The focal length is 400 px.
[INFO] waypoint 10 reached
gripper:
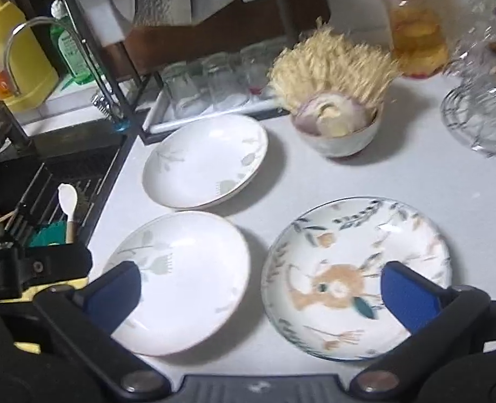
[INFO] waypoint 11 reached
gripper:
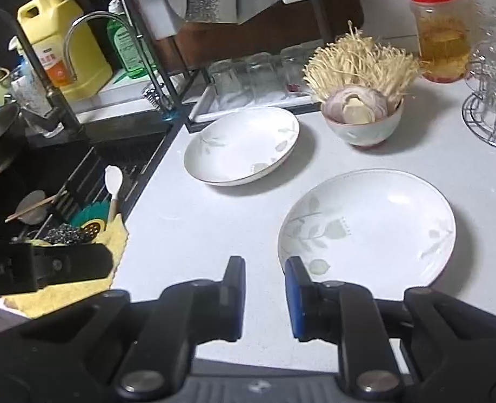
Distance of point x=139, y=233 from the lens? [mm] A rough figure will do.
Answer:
579 mm
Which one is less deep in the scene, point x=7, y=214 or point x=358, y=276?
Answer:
Point x=358, y=276
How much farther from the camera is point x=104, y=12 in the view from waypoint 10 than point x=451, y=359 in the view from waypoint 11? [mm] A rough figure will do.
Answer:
443 mm
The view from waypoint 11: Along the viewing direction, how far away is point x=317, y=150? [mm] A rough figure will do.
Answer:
585 mm
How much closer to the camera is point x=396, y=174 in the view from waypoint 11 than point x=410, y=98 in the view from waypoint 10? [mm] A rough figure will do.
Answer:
120 mm
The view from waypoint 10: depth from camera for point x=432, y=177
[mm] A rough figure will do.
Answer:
450 mm
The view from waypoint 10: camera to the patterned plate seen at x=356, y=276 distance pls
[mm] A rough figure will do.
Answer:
389 mm
